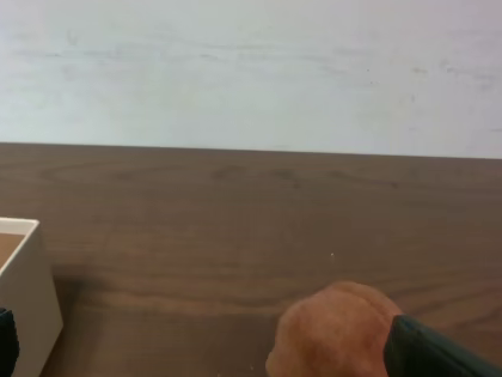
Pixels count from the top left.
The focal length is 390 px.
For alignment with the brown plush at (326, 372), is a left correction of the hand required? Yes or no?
No.

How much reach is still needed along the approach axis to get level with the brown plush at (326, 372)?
Estimated 8.0 cm.

